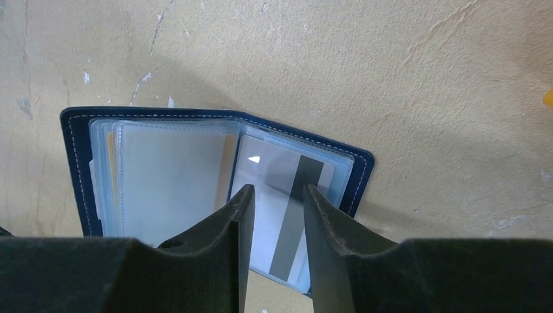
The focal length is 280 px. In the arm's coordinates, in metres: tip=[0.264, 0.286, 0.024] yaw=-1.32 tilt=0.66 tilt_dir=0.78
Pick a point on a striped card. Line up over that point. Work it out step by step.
Striped card: at (277, 166)
Where the gripper would land: (284, 183)
Offset right in the image ≈ -0.004 m
Offset up in the image ≈ 0.010 m
Image right, in the arm's axes = (cos(yaw), sin(yaw)) = (cos(-1.32), sin(-1.32)) = (0.248, -0.969)
Image up, in the arm's axes = (-sin(yaw), cos(yaw)) = (0.969, 0.248)
Move = offset right · image right + offset up · image up = -0.004 · (0.248, -0.969) + 0.010 · (0.969, 0.248) = (0.009, 0.006) m
New position = tip + move = (0.264, 0.286) + (0.009, 0.006) = (0.273, 0.292) m
Length of the move = √(0.009² + 0.006²) = 0.011 m
Lined up to begin with (within 0.02 m)? 0.011 < 0.02, so yes
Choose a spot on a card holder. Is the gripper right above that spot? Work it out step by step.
Card holder: at (74, 163)
Where the gripper would land: (284, 183)
Offset right in the image ≈ -0.085 m
Offset up in the image ≈ 0.019 m
Image right, in the arm's axes = (cos(yaw), sin(yaw)) = (cos(-1.32), sin(-1.32)) = (0.248, -0.969)
Image up, in the arm's axes = (-sin(yaw), cos(yaw)) = (0.969, 0.248)
Move = offset right · image right + offset up · image up = -0.085 · (0.248, -0.969) + 0.019 · (0.969, 0.248) = (-0.003, 0.087) m
New position = tip + move = (0.264, 0.286) + (-0.003, 0.087) = (0.261, 0.373) m
Length of the move = √((-0.003)² + 0.087²) = 0.087 m
Lined up (within 0.02 m)? 0.087 ≥ 0.02, so no
